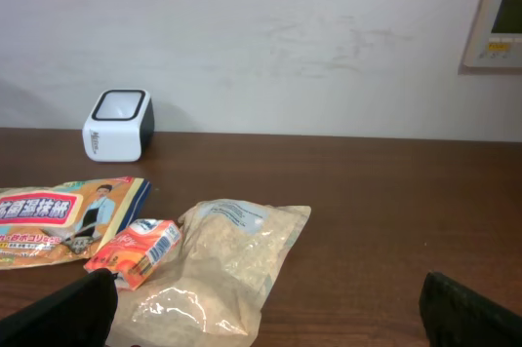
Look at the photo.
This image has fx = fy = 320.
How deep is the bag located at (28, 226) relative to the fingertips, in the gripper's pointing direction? 19.9 centimetres.
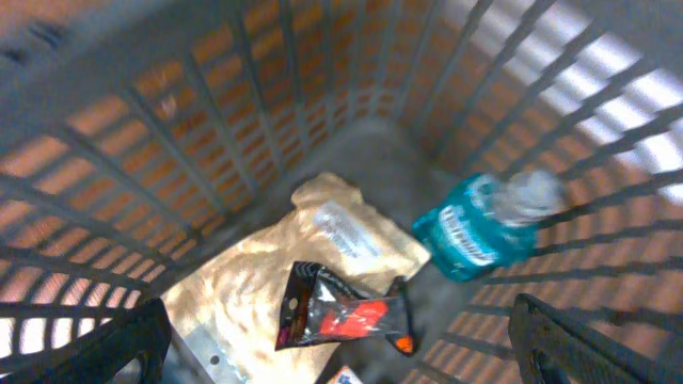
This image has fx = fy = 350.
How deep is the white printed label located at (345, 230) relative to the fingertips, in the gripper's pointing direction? 24.2 centimetres.
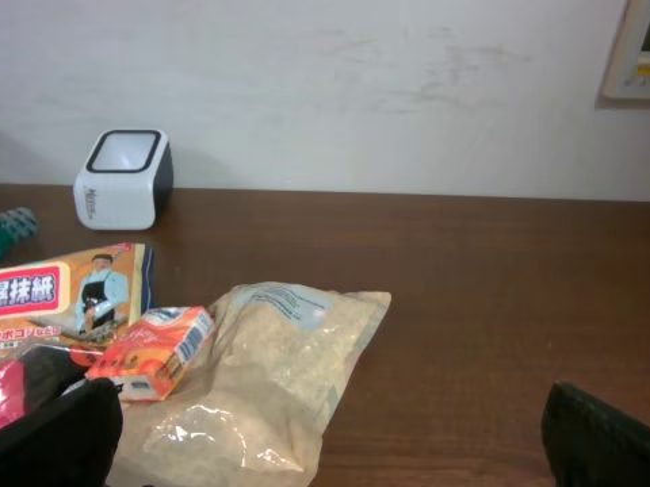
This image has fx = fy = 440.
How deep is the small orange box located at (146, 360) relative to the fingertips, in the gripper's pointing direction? 14.6 centimetres.
